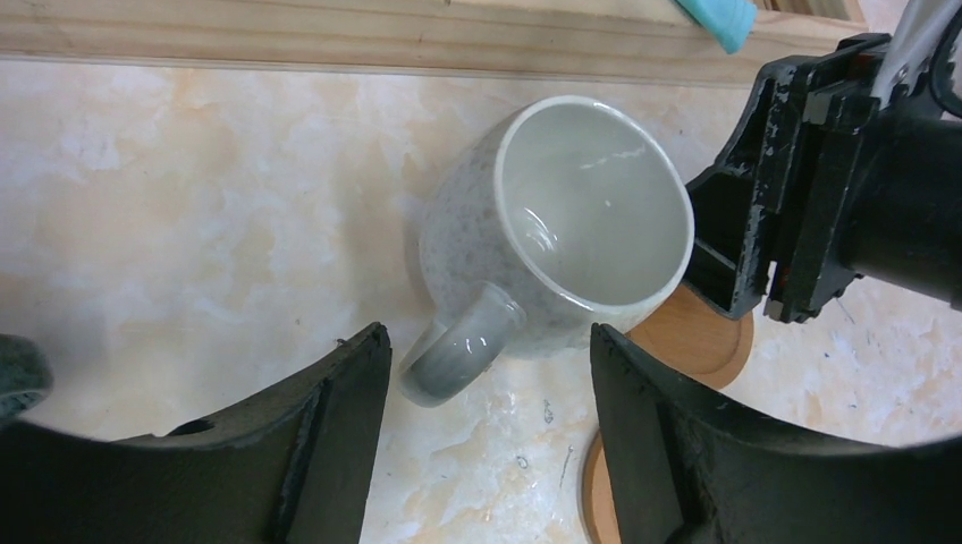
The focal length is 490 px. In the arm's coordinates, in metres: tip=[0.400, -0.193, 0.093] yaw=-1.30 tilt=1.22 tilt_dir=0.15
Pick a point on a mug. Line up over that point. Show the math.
Mug: pixel (559, 229)
Going straight down, the gripper lands at: (488, 335)
Gap right in the picture ≈ 0.045 m
Gap up in the picture ≈ 0.056 m
Picture right, in the arm's axes = (cos(yaw), sin(yaw)) = (cos(-1.30), sin(-1.30)) = (0.267, -0.964)
Picture up, in the arm's axes = (-sin(yaw), cos(yaw)) = (0.964, 0.267)
Move = gap right * picture right + gap up * picture up = 0.045 * (0.267, -0.964) + 0.056 * (0.964, 0.267) = (0.066, -0.028) m
Goal = tip + move = (0.400, -0.193) + (0.066, -0.028) = (0.466, -0.221) m
Distance to move = sqrt(0.066^2 + (-0.028)^2) = 0.072 m
Lined up to begin with (within 0.02 m)? 0.072 >= 0.02, so no
